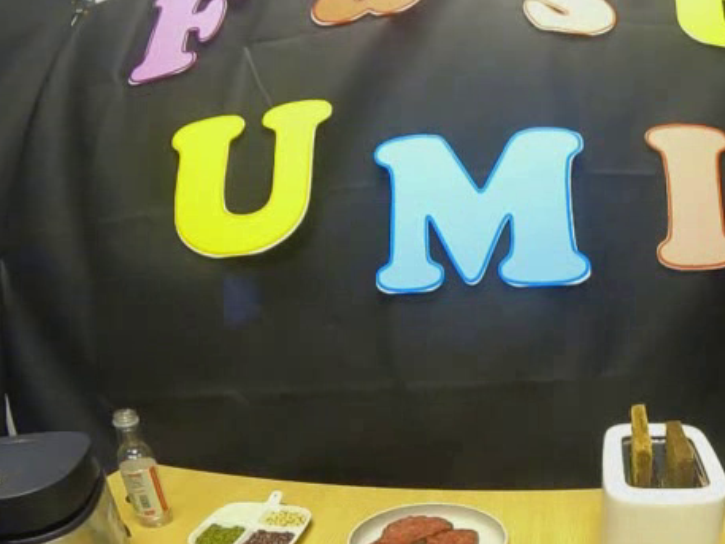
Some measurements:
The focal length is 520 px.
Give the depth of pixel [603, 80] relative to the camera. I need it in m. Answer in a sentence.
The camera sees pixel [603, 80] at a depth of 0.84 m.
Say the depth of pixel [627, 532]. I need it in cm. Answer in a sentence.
Looking through the camera, pixel [627, 532] is about 34 cm away.
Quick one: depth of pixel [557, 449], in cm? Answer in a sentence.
The estimated depth of pixel [557, 449] from the camera is 80 cm.
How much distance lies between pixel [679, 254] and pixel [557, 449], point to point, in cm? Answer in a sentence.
The estimated distance from pixel [557, 449] to pixel [679, 254] is 46 cm.
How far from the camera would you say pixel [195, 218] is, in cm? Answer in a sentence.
In camera coordinates, pixel [195, 218] has a depth of 97 cm.
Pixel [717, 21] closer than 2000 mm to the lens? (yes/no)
Yes
